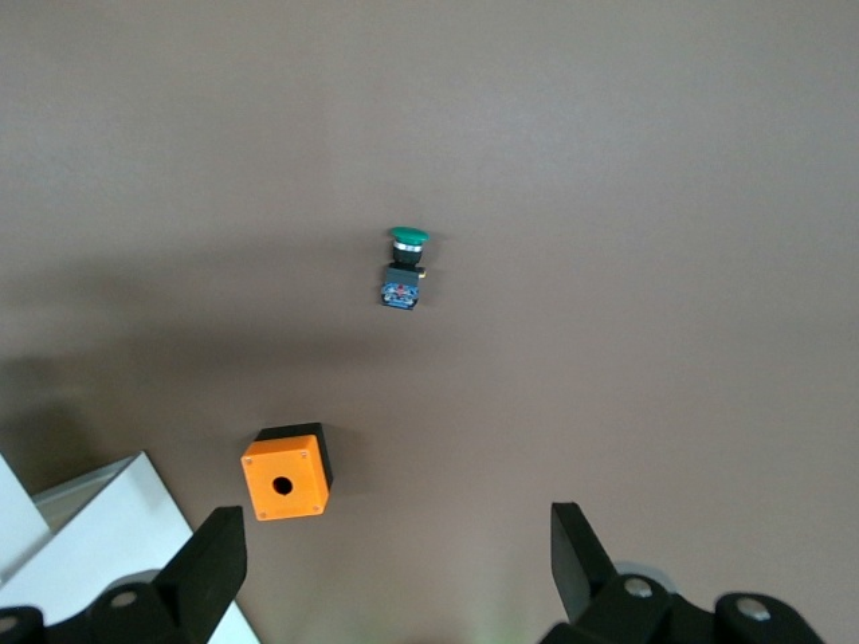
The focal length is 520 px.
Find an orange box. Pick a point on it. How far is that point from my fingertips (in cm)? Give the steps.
Where the fingertips would meet: pixel (398, 513), depth: about 16.4 cm
Orange box: pixel (285, 463), depth: about 53.5 cm
Forward = object depth - fingertip depth = 53.5 - 16.4 = 37.1 cm
Right of the fingertips: about -14.1 cm
Down from the fingertips: about 8.4 cm
Total distance = sqrt(forward^2 + right^2 + down^2) = sqrt(37.1^2 + (-14.1)^2 + 8.4^2) = 40.6 cm
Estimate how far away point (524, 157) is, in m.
0.511
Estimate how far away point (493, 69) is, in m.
0.490
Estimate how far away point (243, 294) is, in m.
0.552
